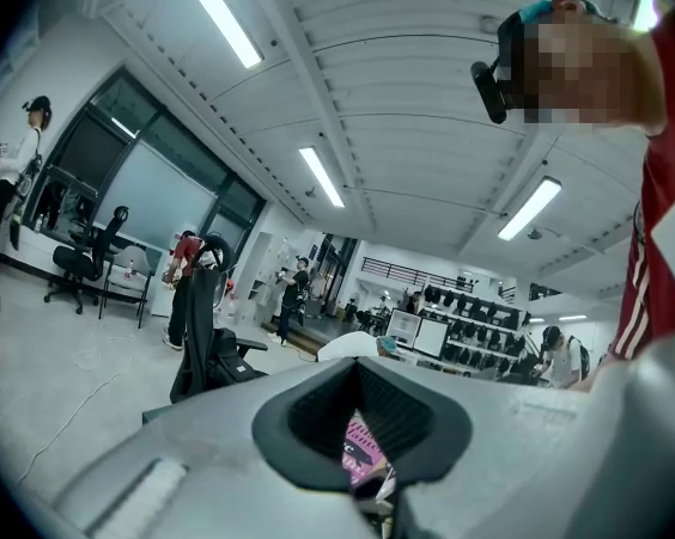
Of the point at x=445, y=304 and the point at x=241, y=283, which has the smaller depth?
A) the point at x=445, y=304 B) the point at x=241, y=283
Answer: A
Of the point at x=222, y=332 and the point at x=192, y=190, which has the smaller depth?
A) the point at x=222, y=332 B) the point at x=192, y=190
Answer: A
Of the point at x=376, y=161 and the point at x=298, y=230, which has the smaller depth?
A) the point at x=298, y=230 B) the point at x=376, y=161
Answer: B
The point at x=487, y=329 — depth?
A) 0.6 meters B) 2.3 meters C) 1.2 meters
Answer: B
